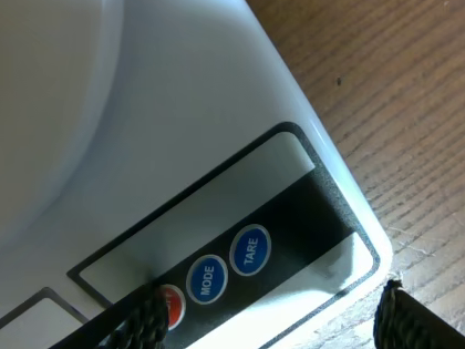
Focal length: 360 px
Where is the white scale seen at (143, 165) left-right relative to the gripper fingers, and how far?
About 1.2 inches left, I think.
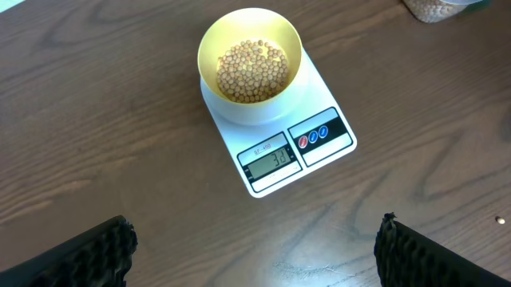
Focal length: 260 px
Where is the white scale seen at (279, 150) left-right relative to the gripper fingers, and how far?
About 1.1 inches right, I think.
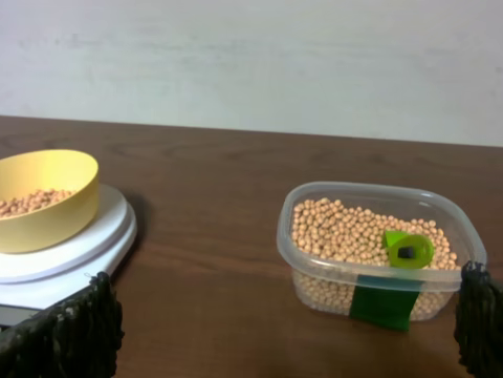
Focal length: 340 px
Where is the scale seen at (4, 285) left-right relative to the gripper fingers, and how far?
About 8.9 inches left, I think.
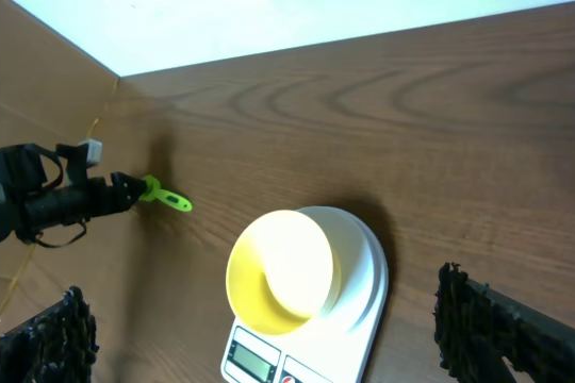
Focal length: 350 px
Where is the small pale yellow-green bowl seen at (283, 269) left-right relative to the gripper fingers, and how far?
About 1.2 inches right, I think.
